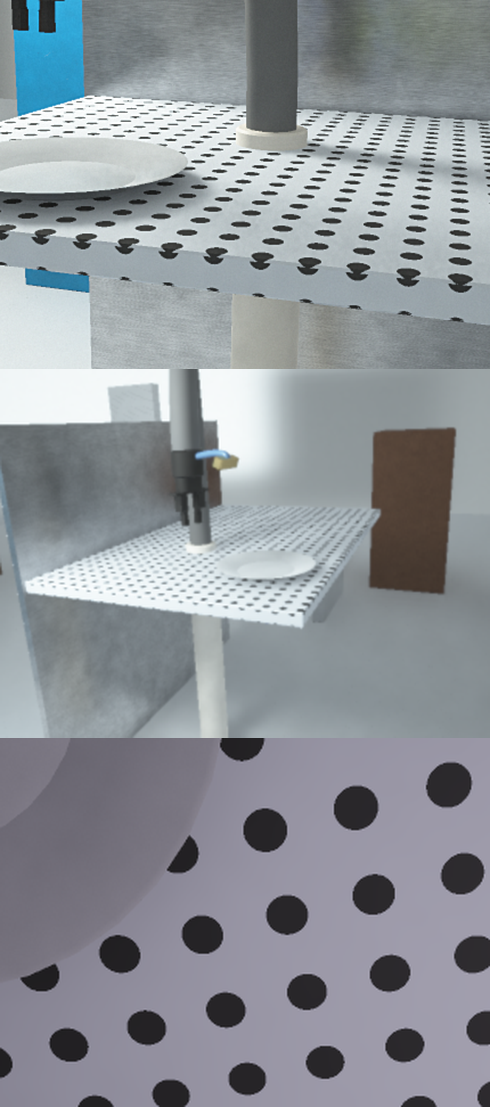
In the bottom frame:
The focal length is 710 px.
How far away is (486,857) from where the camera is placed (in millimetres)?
272

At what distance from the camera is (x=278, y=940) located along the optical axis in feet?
0.943

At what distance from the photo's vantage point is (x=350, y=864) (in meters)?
0.275

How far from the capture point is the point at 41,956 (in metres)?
0.272

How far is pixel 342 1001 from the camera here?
11.65 inches

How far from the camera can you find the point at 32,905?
272mm

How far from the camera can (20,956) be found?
27.4 cm
